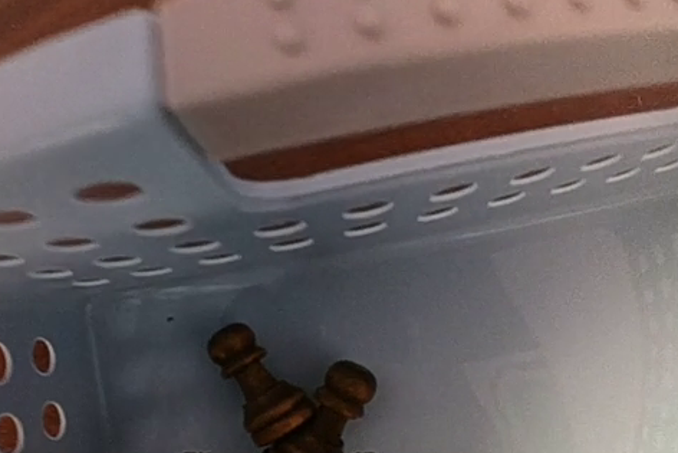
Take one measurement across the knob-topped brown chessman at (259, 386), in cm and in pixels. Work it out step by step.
True size ≈ 2.7 cm
Endpoints: (222, 330), (290, 432)
Size in pixels = √((290 - 222)² + (432 - 330)²) = 123 px
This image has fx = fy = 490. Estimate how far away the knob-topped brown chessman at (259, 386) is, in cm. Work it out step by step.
Distance = focal length × true size / size in pixels = 490 × 2.7 / 123 = 10.8 cm
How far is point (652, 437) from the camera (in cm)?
9.3
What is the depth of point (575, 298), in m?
0.10
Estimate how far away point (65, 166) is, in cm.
4.5
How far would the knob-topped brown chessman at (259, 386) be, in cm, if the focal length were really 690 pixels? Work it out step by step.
Distance = focal length × true size / size in pixels = 690 × 2.7 / 123 = 15.1 cm
